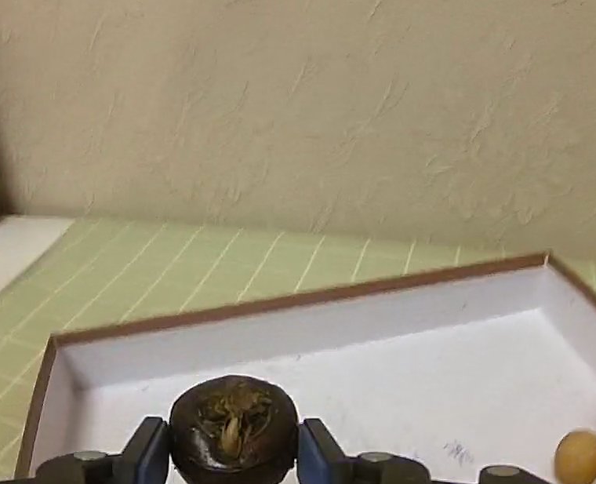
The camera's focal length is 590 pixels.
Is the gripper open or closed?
It is partly open, with its fingers on either side of a dark round fruit.

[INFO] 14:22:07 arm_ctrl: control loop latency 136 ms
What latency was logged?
136 ms

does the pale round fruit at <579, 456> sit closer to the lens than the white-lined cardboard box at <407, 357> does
Yes

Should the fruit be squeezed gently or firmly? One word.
Gently

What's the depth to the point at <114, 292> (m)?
0.449 m

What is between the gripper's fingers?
A dark brown round fruit

